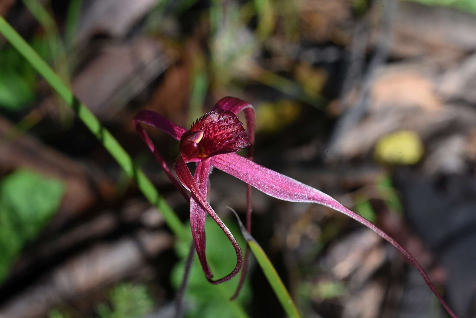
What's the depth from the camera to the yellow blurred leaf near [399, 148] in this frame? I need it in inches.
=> 7.2
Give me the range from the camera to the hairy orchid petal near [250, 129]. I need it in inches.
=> 4.0
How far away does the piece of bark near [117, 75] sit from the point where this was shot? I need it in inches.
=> 6.9
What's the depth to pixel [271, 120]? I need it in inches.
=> 7.2
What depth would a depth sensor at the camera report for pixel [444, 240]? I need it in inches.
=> 6.5
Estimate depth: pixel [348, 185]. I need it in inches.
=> 6.9
